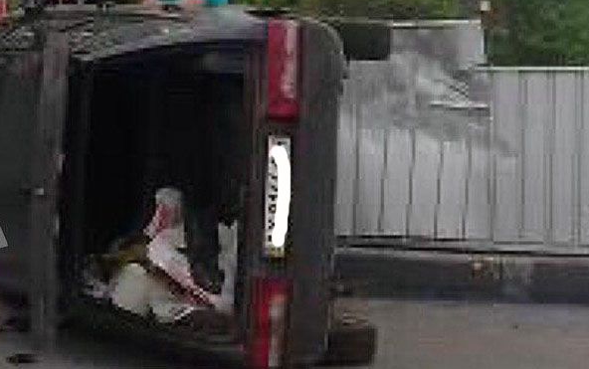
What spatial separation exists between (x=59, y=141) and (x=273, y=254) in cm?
124

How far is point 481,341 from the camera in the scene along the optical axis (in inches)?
431

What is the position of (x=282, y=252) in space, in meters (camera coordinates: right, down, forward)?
(-0.06, 0.32, 9.19)

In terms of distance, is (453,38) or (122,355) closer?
(122,355)

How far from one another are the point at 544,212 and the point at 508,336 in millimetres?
1396

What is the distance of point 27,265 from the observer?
32.3ft

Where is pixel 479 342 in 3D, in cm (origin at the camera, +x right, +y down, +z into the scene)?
(105, 90, 1091)

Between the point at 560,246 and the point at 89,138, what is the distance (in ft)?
11.8

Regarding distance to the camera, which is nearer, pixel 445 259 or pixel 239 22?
pixel 239 22

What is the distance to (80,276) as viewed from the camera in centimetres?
993

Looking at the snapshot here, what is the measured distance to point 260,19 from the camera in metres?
9.19

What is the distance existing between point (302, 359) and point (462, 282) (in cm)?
300

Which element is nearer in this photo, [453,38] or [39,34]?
[39,34]

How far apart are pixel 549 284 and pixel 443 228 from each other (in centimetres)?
82

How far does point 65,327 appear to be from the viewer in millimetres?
10369

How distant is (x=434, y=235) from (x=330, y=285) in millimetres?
3054

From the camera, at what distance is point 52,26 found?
1011 centimetres

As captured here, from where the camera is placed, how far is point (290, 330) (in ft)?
30.5

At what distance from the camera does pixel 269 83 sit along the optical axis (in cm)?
912

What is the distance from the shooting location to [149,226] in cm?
1011

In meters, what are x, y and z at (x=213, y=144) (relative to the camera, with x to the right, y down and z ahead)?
(-0.43, -0.21, 10.21)
